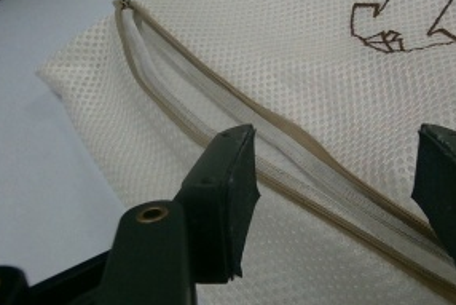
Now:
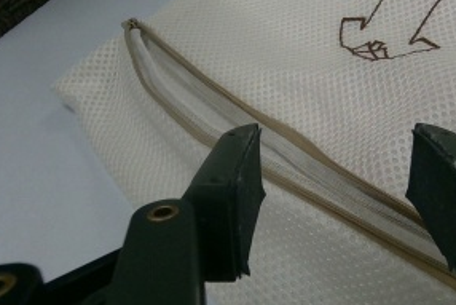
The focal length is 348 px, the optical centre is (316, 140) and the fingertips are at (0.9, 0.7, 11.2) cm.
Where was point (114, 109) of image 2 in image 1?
[104, 97]
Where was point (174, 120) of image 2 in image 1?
[167, 116]
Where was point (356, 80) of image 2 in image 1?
[368, 74]
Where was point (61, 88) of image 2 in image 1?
[47, 72]
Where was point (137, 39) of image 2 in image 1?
[129, 20]
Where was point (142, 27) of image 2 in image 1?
[135, 7]
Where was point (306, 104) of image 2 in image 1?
[313, 99]
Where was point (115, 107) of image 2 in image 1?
[106, 95]
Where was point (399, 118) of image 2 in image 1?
[416, 121]
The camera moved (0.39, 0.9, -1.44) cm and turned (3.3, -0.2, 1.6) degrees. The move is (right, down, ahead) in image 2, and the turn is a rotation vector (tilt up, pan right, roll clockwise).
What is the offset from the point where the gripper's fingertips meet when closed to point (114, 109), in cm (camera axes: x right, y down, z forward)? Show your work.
In image 1: (104, 97)
Lens distortion: small
Corrected for the turn = (104, 97) rotated by (-3.3, 0.2, -1.6) degrees = (106, 123)
Shift in y = 123 − 109 = 14 px
Pixels from centre = 123 − 140 = -17 px
Depth = (focal length × move down − pixels from centre × move ahead) ÷ shift = (348 × 0.9 − (-17) × (-1.44)) ÷ 14 = (313.2 − 24.48) ÷ 14 = 288.72 ÷ 14 = 20.6 cm
Right of the camera = (x − centre x) × depth ÷ focal length = (114 − 316) × 20.6 ÷ 348 = -12.0 cm
Down from the camera = (y − centre y) × depth ÷ focal length = (109 − 140) × 20.6 ÷ 348 = -1.8 cm
Offset = (right, down, depth) − fingertips = (-12.0, -1.8, 20.6) − (0.9, 0.7, 11.2) = (-12.9, -2.5, 9.4) cm
Between the fingers? no
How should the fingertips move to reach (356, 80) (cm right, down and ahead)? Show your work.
In image 1: (368, 74)
Lens distortion: small
Corrected for the turn = (368, 74) rotated by (-3.3, 0.2, -1.6) degrees = (367, 93)
Shift in y = 93 − 80 = 13 px
Pixels from centre = 93 − 140 = -47 px
Depth = (focal length × move down − pixels from centre × move ahead) ÷ shift = (348 × 0.9 − (-47) × (-1.44)) ÷ 13 = (313.2 − 67.68) ÷ 13 = 245.52 ÷ 13 = 18.9 cm
Right of the camera = (x − centre x) × depth ÷ focal length = (356 − 316) × 18.9 ÷ 348 = 2.2 cm
Down from the camera = (y − centre y) × depth ÷ focal length = (80 − 140) × 18.9 ÷ 348 = -3.3 cm
Offset = (right, down, depth) − fingertips = (2.2, -3.3, 18.9) − (0.9, 0.7, 11.2) = (1.3, -4.0, 7.7) cm
Between the fingers? no
